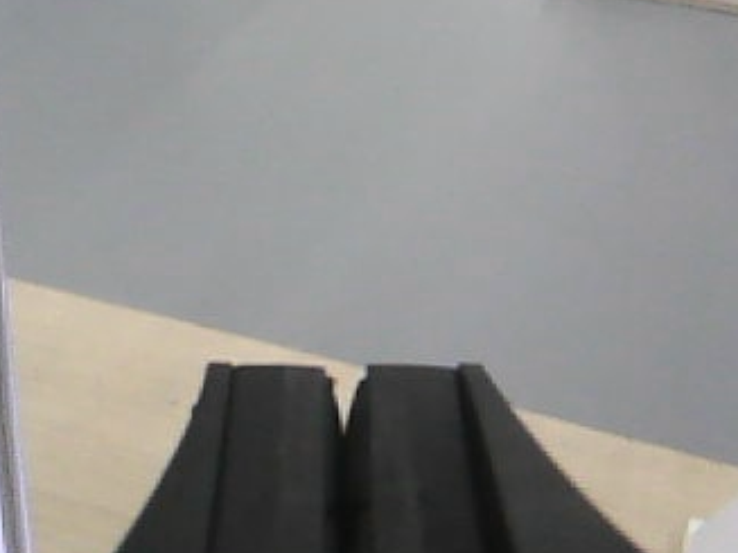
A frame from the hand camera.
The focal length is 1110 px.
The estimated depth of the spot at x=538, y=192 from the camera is 6.2 feet.
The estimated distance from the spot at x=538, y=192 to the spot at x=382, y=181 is 0.9 feet.
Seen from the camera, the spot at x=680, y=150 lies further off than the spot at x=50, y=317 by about 1.8 feet.
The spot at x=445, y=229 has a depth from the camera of 5.8 feet.
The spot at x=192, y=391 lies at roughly 4.8 feet from the camera.
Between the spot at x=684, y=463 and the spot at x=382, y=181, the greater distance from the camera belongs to the spot at x=382, y=181.
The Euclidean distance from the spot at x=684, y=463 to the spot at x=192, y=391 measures 2.0 feet.
